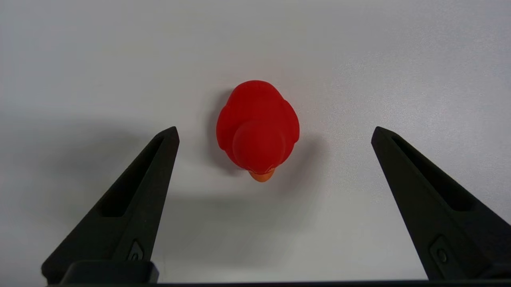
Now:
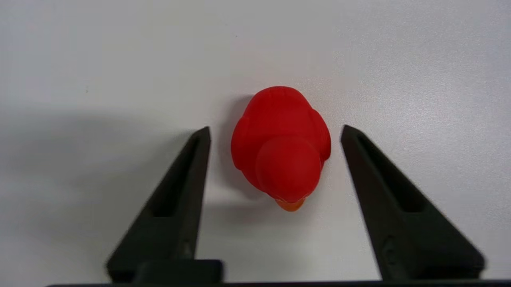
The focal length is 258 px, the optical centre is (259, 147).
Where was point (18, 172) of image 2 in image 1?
[45, 151]
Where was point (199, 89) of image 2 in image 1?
[191, 83]
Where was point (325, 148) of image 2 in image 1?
[294, 132]
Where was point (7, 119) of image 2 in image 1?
[38, 108]
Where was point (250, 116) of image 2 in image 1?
[229, 105]
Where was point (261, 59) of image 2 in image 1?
[242, 58]
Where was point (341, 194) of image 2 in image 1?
[309, 173]
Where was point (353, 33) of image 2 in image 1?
[320, 37]
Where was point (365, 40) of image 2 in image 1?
[330, 43]
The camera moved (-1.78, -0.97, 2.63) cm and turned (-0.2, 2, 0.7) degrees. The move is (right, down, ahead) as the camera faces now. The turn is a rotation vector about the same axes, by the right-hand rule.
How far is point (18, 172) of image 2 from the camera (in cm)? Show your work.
Match in image 1: (45, 151)
Lens distortion: small
With the camera's turn undone = (45, 151) rotated by (0.2, -2, -0.7) degrees = (29, 153)
Shift in y = 153 - 172 = -19 px
Pixels from centre = 153 - 147 = 6 px
Depth = (focal length · move down - pixels from centre · move ahead) / shift = (258 · (-0.97) - 6 · 2.63) / (-19) = (-250.26 - 15.78) / (-19) = -266.04 / (-19) = 14.0 cm
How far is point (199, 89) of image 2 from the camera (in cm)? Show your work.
Match in image 1: (191, 83)
Lens distortion: small
With the camera's turn undone = (191, 83) rotated by (0.2, -2, -0.7) degrees = (180, 82)
Shift in x = 180 - 199 = -19 px
Pixels from centre = 180 - 259 = -79 px
Depth = (focal length · move right - pixels from centre · move ahead) / shift = (258 · (-1.78) - (-79) · 2.63) / (-19) = (-459.24 - (-207.77)) / (-19) = -251.47 / (-19) = 13.2 cm
